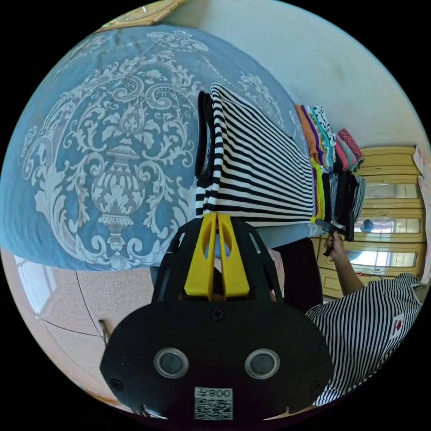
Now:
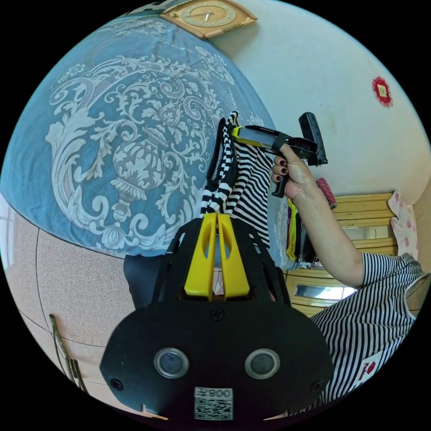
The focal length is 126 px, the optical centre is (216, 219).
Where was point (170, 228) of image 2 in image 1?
[165, 241]
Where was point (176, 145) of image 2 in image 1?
[149, 150]
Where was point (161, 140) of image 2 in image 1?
[130, 154]
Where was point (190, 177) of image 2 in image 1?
[174, 180]
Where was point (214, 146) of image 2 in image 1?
[198, 129]
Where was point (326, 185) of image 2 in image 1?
[350, 137]
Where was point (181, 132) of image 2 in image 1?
[151, 132]
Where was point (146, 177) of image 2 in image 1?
[126, 202]
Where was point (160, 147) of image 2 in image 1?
[131, 162]
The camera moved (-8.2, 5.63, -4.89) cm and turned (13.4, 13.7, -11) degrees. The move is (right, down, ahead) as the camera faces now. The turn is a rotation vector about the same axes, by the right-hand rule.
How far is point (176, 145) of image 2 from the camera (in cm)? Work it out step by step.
In image 1: (149, 150)
Lens distortion: too large to triangulate
Estimated depth ≈ 28.3 cm
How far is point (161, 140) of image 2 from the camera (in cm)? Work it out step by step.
In image 1: (130, 154)
Lens distortion: too large to triangulate
Estimated depth ≈ 25.0 cm
